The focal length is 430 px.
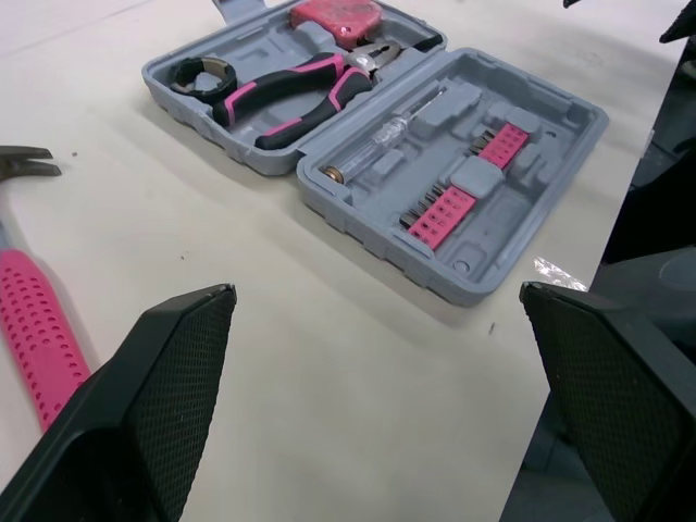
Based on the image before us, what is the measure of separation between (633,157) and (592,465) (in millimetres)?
284

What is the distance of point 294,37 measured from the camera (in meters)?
0.316

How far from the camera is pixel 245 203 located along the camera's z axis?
232 millimetres

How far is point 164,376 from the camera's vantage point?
67mm

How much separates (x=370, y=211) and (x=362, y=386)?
0.297ft

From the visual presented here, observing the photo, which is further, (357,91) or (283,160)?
(357,91)

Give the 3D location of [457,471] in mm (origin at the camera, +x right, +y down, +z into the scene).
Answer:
(45, 82, 166)

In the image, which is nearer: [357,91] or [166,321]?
[166,321]

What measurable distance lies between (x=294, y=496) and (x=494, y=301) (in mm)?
125

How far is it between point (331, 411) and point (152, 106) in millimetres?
222

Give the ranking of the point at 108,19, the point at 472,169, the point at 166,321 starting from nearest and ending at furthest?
the point at 166,321 < the point at 472,169 < the point at 108,19

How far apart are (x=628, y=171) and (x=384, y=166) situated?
6.65 inches

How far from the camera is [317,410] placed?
6.85 inches

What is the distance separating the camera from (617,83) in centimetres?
34.2

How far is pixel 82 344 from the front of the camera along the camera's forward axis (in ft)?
0.601

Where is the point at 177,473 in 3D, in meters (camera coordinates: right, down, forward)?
(-0.027, 0.035, 0.071)

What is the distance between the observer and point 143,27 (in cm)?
33.1

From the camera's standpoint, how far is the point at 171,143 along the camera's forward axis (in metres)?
0.255

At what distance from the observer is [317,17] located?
32.4cm

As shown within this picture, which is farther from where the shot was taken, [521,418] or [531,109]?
[531,109]

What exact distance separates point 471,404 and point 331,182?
0.410 ft

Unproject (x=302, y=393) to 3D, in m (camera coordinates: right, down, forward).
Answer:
(-0.017, 0.055, 0.177)

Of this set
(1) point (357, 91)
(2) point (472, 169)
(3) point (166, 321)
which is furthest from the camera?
(1) point (357, 91)
